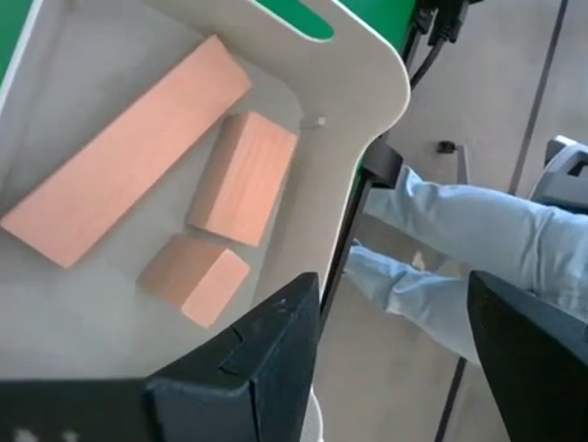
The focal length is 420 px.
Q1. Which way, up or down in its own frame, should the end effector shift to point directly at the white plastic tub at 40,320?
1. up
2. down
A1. 2

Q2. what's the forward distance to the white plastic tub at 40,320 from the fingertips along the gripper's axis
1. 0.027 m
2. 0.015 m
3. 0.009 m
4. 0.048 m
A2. 4

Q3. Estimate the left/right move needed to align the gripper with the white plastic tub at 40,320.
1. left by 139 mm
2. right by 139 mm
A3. 1

